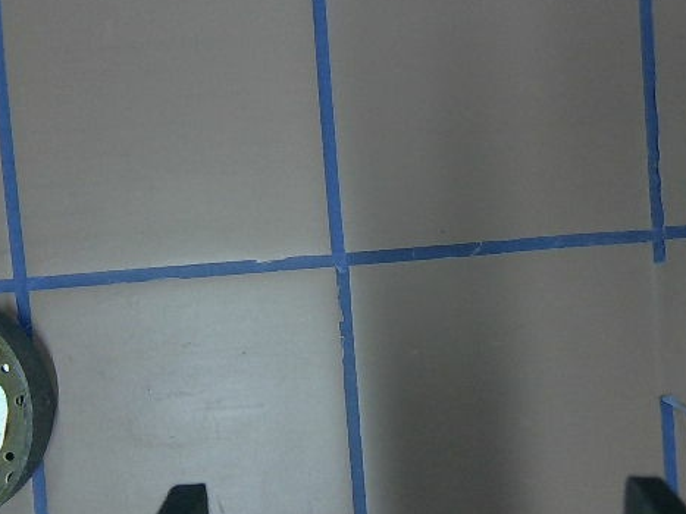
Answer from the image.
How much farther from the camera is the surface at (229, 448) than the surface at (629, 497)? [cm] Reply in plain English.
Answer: In this image, the surface at (229, 448) is behind the surface at (629, 497) by roughly 37.1 centimeters.
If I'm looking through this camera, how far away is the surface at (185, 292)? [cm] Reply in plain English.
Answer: Seen from the camera, the surface at (185, 292) lies at a depth of 50.7 centimeters.
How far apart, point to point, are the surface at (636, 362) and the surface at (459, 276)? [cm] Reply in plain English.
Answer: The actual distance between the surface at (636, 362) and the surface at (459, 276) is close to 15.3 centimeters.
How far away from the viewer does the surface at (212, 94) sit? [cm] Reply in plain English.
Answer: In camera coordinates, the surface at (212, 94) has a depth of 49.9 centimeters.
